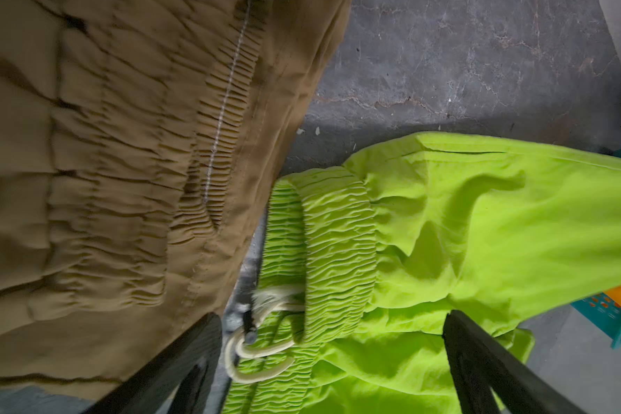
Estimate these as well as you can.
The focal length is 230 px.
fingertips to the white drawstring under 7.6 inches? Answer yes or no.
yes
